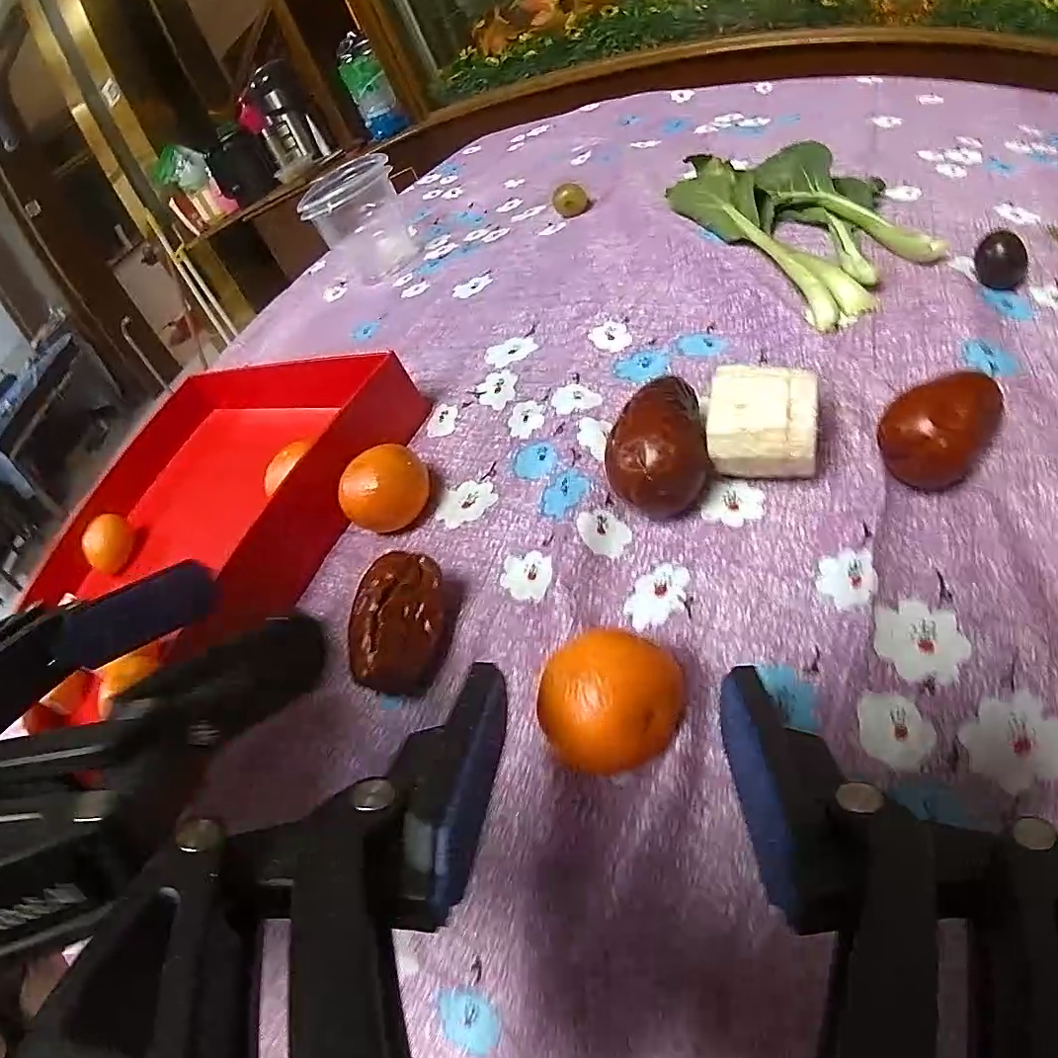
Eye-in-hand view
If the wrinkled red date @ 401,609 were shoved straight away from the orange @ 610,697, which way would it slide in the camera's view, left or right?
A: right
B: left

B

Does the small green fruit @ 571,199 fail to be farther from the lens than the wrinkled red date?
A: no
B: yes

A

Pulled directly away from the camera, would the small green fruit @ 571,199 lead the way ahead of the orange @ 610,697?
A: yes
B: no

A

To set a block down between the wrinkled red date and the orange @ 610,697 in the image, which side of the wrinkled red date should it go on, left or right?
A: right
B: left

A

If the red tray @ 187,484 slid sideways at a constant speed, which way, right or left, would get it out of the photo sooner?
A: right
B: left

B

